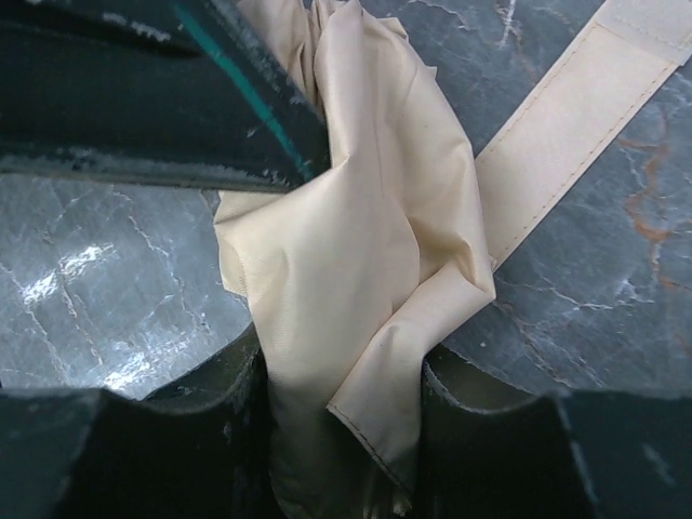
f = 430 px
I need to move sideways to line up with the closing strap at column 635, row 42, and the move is 3.8 in right.
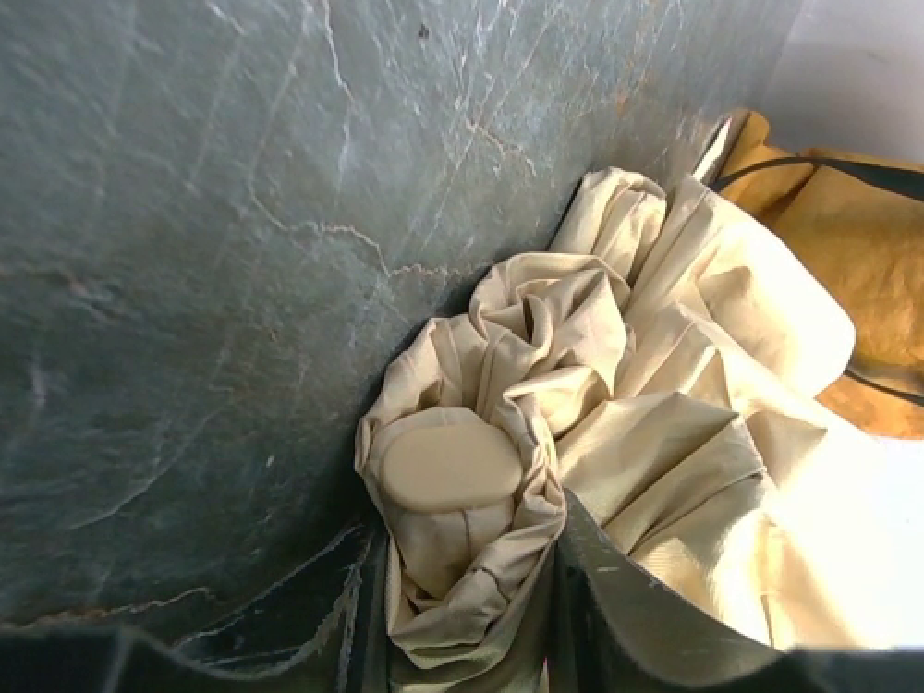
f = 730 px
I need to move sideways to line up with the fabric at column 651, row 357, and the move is 1.5 in right.
